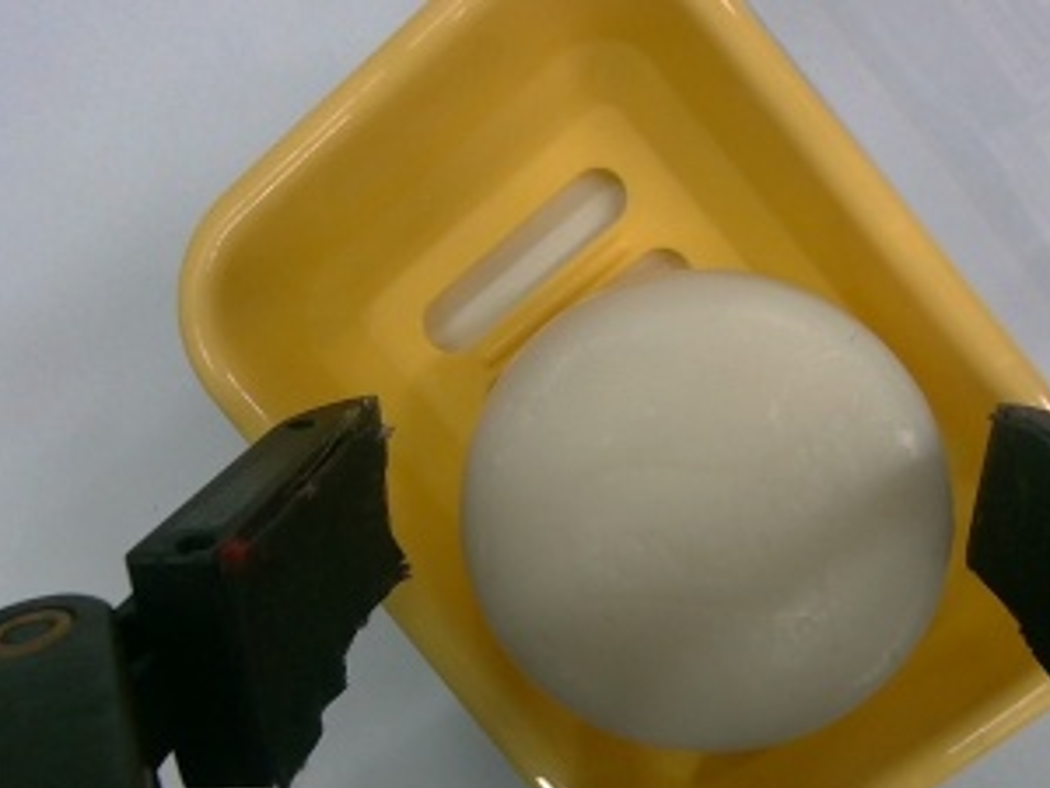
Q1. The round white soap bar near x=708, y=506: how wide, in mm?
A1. about 61 mm

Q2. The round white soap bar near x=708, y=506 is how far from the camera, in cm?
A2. about 9.6 cm

